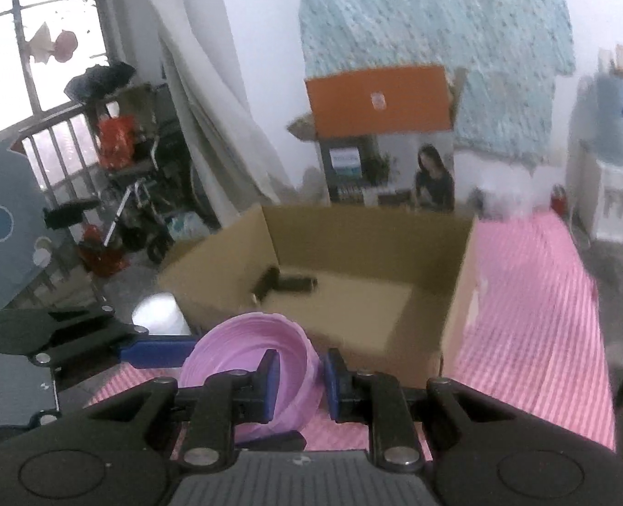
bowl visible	Yes
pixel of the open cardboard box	(456, 294)
